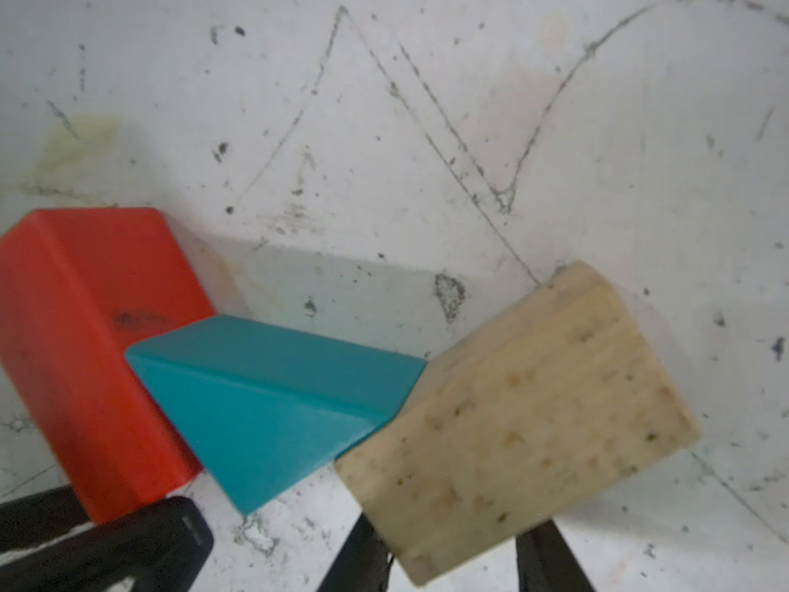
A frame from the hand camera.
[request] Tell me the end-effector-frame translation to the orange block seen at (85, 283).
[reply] 2.9 in left, then 2.0 in up, then 0.5 in forward
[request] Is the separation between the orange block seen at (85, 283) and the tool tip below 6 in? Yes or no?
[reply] yes
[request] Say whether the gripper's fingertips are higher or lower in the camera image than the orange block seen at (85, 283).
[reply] lower
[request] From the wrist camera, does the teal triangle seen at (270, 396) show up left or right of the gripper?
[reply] left
